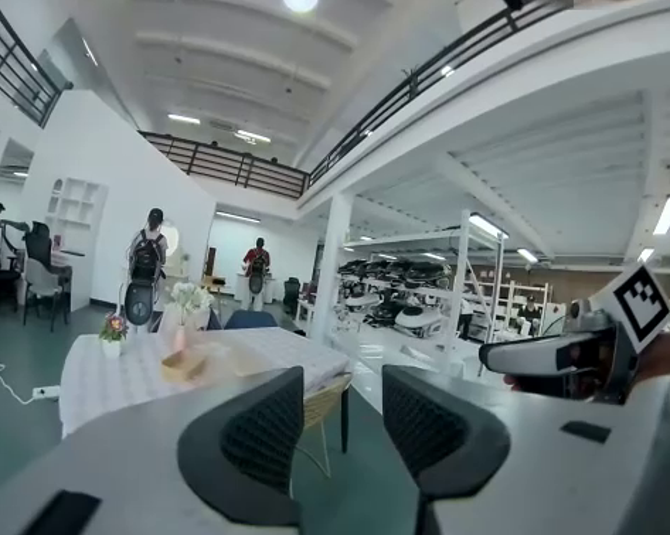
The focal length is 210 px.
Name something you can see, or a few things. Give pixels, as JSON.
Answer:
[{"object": "container", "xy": [184, 364]}]

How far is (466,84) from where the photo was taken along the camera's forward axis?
3.802ft

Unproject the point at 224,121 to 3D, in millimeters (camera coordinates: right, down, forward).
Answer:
(-4091, -5387, 6478)

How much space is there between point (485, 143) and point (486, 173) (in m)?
0.57

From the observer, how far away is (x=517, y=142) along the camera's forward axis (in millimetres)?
1466

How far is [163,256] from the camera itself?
2.11 metres

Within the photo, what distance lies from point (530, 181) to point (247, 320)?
10.956ft

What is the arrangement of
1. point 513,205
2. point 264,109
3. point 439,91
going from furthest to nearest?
point 264,109 → point 513,205 → point 439,91

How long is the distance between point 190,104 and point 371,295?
28.312 ft

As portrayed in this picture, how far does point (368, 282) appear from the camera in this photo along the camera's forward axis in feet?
7.07

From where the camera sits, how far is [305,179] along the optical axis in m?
5.57

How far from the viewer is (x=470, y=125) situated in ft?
4.22

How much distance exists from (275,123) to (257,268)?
5.64 meters

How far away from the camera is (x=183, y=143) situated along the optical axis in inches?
165.46

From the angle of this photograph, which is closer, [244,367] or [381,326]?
[244,367]

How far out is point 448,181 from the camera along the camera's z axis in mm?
2680

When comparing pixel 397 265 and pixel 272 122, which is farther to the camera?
pixel 272 122

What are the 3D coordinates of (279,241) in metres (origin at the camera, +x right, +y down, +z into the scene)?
(-1.628, -0.773, 6.169)
